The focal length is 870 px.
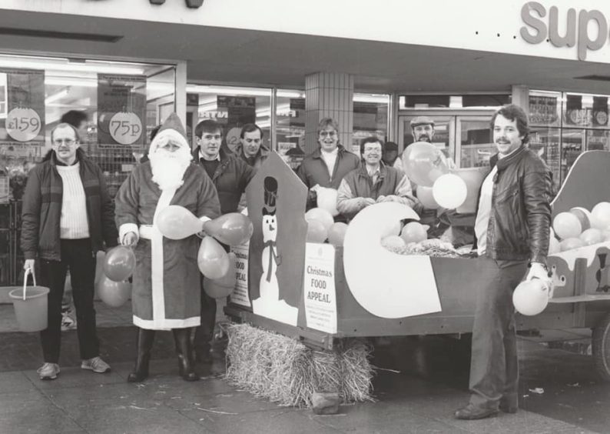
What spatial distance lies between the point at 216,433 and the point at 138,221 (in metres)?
2.08

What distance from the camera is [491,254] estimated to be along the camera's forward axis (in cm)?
575

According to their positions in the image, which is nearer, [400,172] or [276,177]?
[276,177]

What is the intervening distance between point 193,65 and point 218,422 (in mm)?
7353

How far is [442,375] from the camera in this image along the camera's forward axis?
7.30 metres

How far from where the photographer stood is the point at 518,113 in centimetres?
585

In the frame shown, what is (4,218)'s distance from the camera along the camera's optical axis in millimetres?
10891

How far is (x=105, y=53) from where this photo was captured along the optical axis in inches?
432

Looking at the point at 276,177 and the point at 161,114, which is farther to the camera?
the point at 161,114

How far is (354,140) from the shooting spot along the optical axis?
14.7 meters

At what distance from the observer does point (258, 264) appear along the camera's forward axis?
22.6ft

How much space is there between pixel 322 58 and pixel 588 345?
496 cm

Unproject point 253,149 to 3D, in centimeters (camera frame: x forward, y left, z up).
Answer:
(859, 50, 66)

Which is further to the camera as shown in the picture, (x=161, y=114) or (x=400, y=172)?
(x=161, y=114)

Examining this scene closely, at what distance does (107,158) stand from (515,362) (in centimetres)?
677

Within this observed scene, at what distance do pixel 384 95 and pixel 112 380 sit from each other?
941 centimetres

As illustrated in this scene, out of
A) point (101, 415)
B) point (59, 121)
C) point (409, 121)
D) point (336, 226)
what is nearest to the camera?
point (101, 415)

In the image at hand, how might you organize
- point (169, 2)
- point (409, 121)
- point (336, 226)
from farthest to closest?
point (409, 121) → point (169, 2) → point (336, 226)

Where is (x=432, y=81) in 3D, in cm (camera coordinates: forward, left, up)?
(1376, -202, 213)

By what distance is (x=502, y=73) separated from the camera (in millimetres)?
12742

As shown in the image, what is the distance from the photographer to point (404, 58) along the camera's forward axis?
37.2 feet

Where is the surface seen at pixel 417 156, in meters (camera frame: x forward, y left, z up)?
(6.84, -0.88, 0.47)

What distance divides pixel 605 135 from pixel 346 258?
11247 millimetres
